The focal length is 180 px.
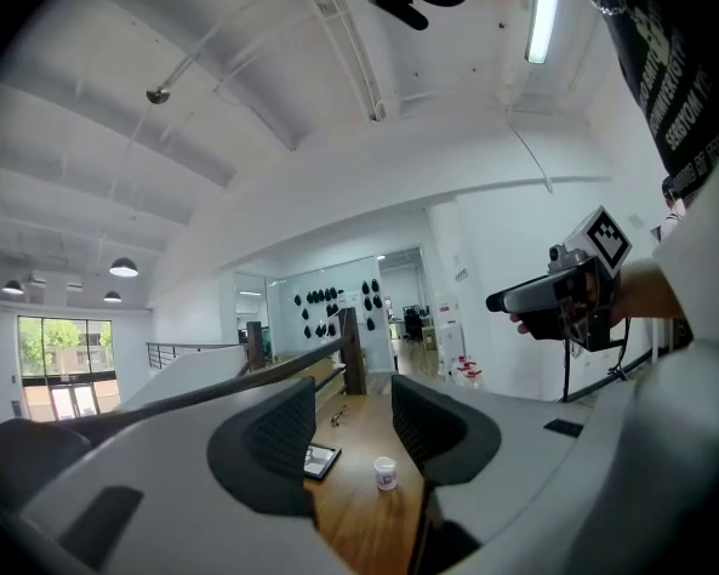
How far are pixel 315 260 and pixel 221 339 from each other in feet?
8.125

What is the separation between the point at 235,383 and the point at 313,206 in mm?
1830

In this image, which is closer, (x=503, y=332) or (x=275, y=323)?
(x=503, y=332)

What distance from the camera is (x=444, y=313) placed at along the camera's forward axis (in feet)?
8.019

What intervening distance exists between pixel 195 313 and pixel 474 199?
180.75 inches

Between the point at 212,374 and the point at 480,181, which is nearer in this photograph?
the point at 480,181

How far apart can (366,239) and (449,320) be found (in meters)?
2.245

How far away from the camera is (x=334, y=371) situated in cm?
128.8

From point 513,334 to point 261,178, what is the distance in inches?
136.20

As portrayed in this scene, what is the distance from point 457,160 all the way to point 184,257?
4.708 metres

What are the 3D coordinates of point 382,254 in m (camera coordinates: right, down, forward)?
(0.460, -0.664, 3.593)

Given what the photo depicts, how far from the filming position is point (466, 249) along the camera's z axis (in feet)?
5.268

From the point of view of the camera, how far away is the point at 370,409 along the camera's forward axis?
77.5 centimetres

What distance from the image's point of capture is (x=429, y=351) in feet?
14.163

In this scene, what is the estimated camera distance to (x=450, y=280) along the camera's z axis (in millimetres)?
2627

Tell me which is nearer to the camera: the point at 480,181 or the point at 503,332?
the point at 503,332

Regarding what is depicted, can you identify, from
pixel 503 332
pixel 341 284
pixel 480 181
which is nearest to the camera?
pixel 503 332

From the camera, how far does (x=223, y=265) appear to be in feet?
7.491

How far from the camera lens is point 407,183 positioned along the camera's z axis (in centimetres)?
158.2

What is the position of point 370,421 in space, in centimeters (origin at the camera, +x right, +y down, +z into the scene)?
(5.1, 56.8, 67.3)

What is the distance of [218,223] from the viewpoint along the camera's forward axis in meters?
2.450

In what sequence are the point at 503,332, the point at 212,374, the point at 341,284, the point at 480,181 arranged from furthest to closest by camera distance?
the point at 341,284 > the point at 212,374 > the point at 480,181 > the point at 503,332

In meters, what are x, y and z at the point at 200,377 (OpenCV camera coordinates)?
(-1.640, 0.946, 1.402)
